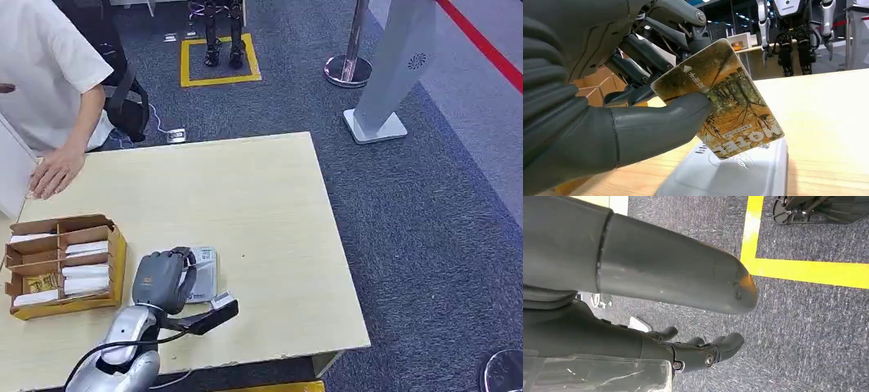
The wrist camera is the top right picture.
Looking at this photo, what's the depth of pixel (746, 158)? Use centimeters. roughly 15.0cm
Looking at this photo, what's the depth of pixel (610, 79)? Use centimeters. roughly 24.4cm
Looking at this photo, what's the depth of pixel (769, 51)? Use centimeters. roughly 200.4cm
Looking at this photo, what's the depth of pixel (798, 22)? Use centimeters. roughly 168.9cm
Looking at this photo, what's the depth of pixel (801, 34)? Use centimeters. roughly 170.7cm
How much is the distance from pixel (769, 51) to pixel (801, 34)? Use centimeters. roughly 36.2cm
